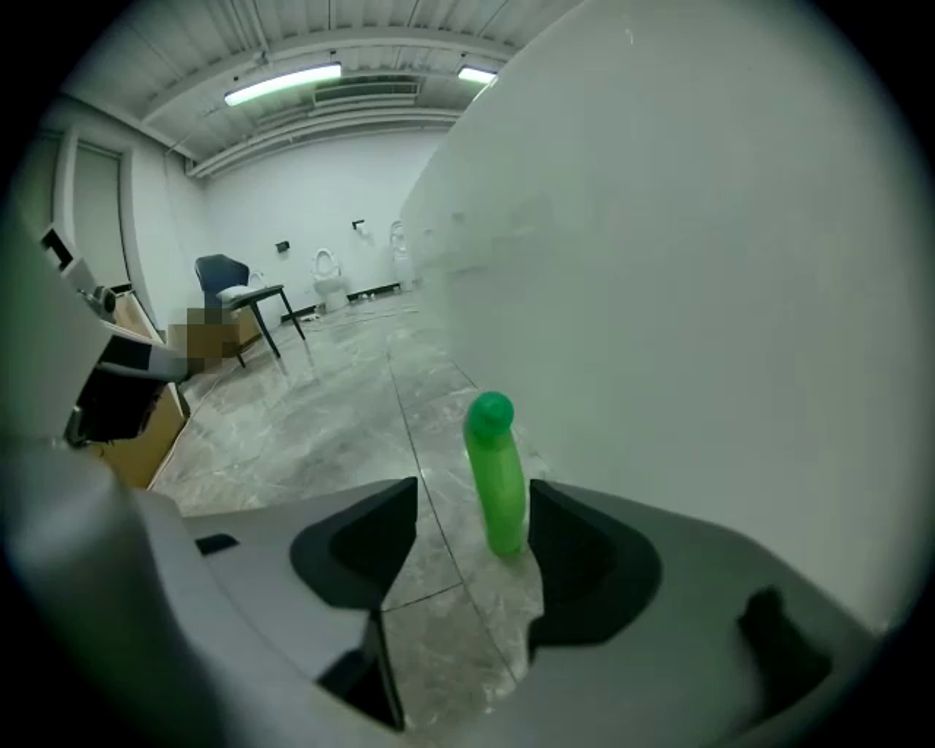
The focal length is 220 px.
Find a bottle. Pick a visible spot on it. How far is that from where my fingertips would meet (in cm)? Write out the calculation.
Where the fingertips would meet: at (456, 476), depth ≈ 10.7 cm
Bottle: at (495, 475), depth ≈ 17.7 cm
Forward = object depth - fingertip depth = 17.7 - 10.7 = 7.0 cm
Right of the fingertips ≈ 2.9 cm
Down from the fingertips ≈ 3.4 cm
Distance = √(forward² + right² + down²) = √(7.0² + 2.9² + 3.4²) = 8.3 cm
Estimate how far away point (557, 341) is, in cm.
26.3
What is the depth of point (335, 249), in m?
2.790
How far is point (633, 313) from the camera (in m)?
0.161
